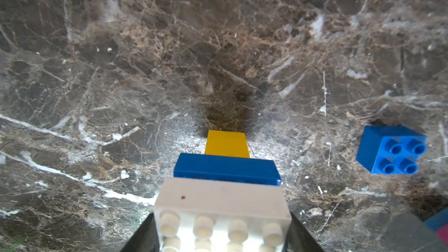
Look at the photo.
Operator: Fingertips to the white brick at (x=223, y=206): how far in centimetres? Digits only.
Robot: 2.0
